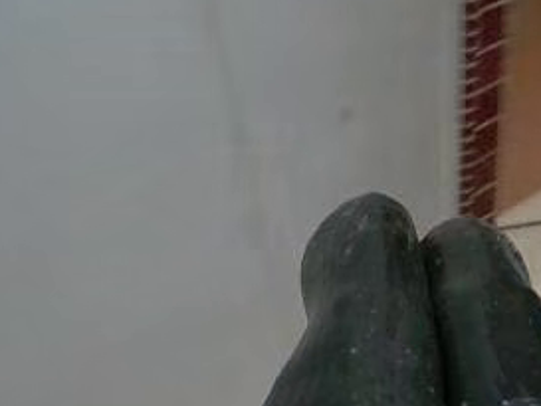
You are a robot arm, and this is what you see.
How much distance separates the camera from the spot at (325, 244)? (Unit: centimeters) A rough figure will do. 9cm
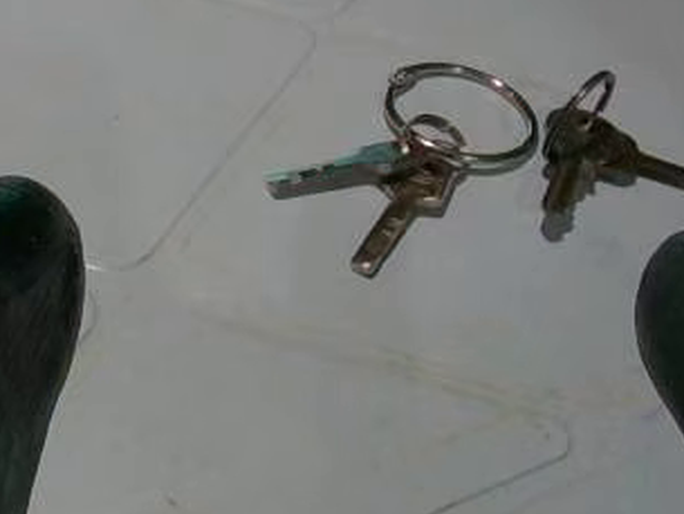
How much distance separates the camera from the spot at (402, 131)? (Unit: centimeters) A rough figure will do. 23cm
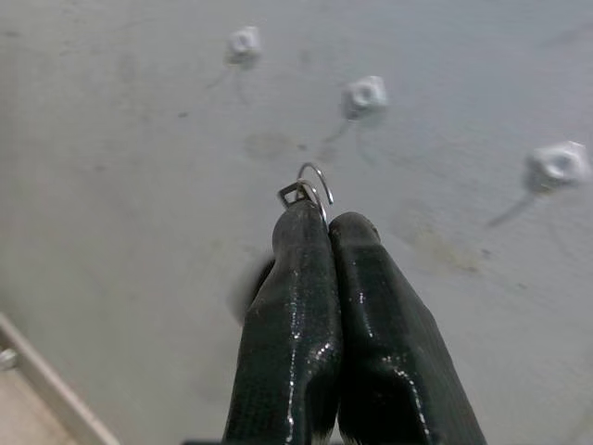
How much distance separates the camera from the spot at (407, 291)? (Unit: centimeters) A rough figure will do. 7cm
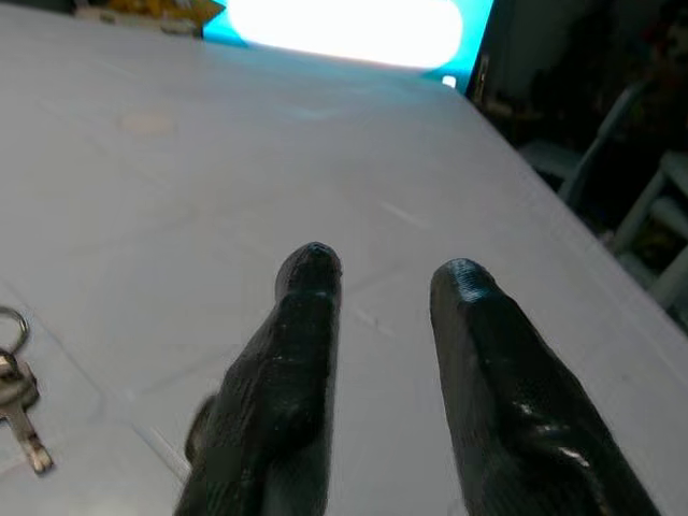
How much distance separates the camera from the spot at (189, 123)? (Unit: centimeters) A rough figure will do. 43cm
